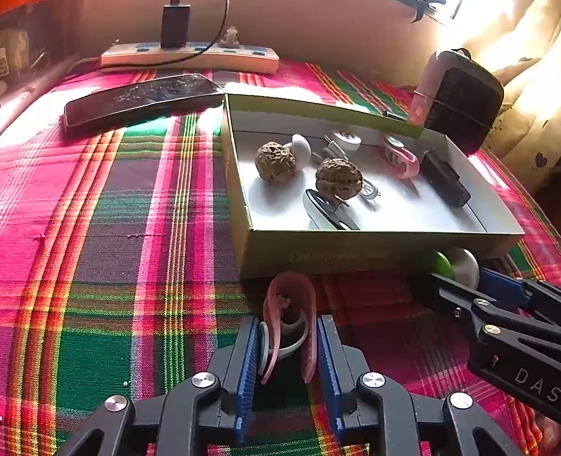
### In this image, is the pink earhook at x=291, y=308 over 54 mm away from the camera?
Yes

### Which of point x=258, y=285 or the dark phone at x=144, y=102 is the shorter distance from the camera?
Point x=258, y=285

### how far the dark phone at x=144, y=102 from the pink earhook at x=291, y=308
Approximately 225 mm

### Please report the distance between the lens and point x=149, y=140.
Approximately 207 mm

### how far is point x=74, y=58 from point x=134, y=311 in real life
Approximately 542 mm

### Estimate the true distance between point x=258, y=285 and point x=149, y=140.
Approximately 150 mm

